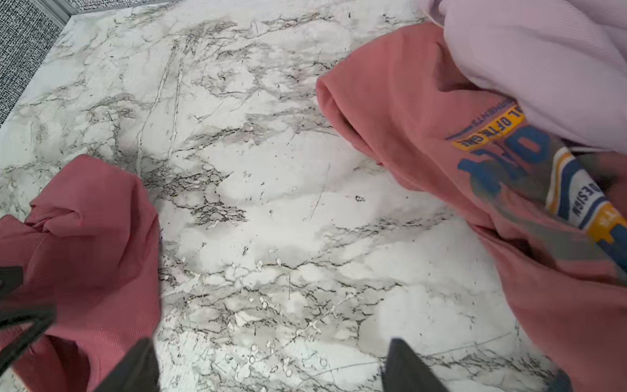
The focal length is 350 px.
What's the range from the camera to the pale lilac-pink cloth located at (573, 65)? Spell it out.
One hundred eighty-two millimetres
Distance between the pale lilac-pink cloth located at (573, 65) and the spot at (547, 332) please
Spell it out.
One hundred twenty-six millimetres
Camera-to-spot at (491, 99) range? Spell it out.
Two hundred fifty-nine millimetres
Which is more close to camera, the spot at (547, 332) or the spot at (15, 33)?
The spot at (547, 332)
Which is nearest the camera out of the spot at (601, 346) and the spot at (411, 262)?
The spot at (601, 346)
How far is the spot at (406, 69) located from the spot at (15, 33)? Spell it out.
Seven hundred forty-four millimetres
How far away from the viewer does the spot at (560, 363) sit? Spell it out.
Two hundred one millimetres
